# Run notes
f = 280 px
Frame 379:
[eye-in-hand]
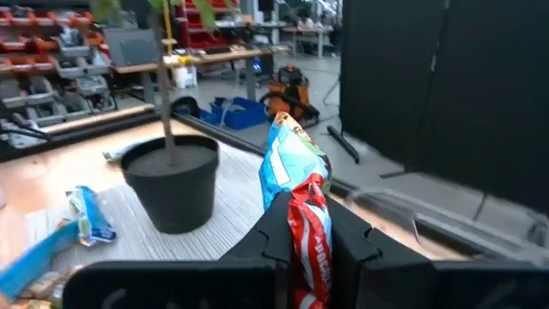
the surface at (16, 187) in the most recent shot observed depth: 504 millimeters.
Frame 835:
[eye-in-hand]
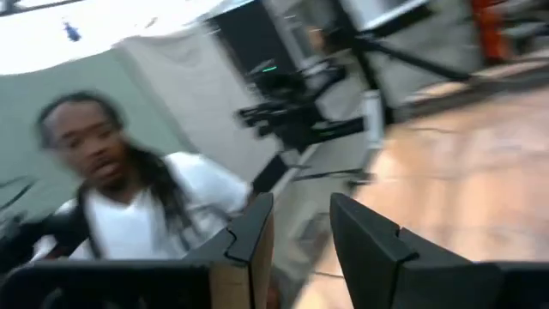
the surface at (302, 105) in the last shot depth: 846 millimeters.
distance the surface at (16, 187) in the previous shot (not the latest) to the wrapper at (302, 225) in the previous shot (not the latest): 647 millimeters.
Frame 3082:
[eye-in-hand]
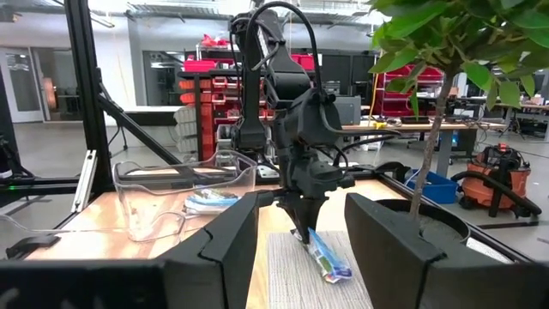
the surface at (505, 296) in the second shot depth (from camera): 36 millimeters.
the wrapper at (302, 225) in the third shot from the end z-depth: 78 millimeters.
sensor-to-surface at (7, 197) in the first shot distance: 471 millimeters.
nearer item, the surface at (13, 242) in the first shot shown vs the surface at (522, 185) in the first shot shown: The surface at (13, 242) in the first shot shown.
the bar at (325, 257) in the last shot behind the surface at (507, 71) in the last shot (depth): 146 millimeters.
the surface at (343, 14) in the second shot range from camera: 657 millimeters.
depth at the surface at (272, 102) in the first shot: 3181 millimeters.
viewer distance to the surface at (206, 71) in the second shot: 2371 millimeters.
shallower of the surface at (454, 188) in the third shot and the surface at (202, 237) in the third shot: The surface at (202, 237) in the third shot.
